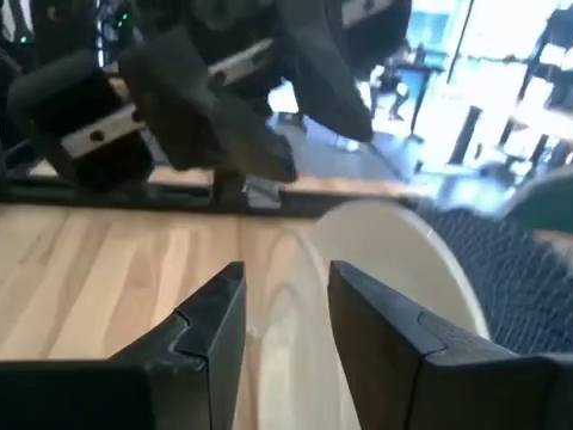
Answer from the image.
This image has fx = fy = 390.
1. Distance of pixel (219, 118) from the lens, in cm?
Looks like 14.2 centimeters.
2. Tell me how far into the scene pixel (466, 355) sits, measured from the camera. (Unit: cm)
Estimated at 6.1 centimeters.
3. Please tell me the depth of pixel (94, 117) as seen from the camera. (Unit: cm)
Its depth is about 16.3 centimeters.
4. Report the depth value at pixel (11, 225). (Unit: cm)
53.0 centimeters.
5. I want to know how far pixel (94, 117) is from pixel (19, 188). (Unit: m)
I'd say 0.549 meters.
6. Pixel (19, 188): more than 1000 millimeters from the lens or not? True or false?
false
